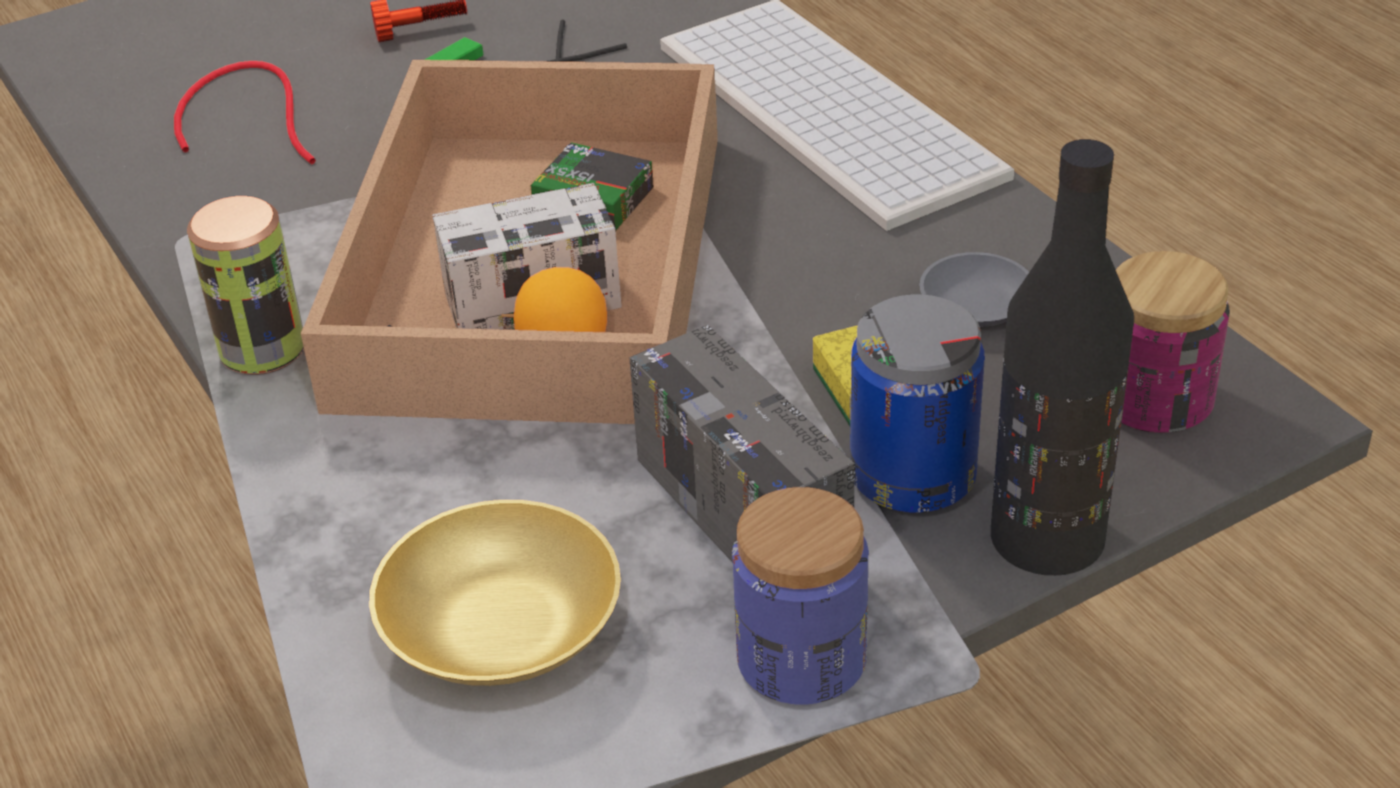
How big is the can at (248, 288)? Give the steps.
Actual size ≈ 13.4 cm
Edges: (226, 198), (270, 372)
Size in the image = sqrt((270 - 226)^2 + (372 - 198)^2) = 179 px
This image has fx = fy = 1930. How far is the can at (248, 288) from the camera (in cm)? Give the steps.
Distance from the camera = focal length * actual size / size in the image = 1930 * 13.4 / 179 = 144.5 cm
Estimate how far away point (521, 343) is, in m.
1.352
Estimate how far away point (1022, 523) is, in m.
1.240
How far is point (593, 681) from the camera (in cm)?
120.3
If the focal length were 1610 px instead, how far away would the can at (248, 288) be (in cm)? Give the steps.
Distance from the camera = focal length * actual size / size in the image = 1610 * 13.4 / 179 = 120.5 cm
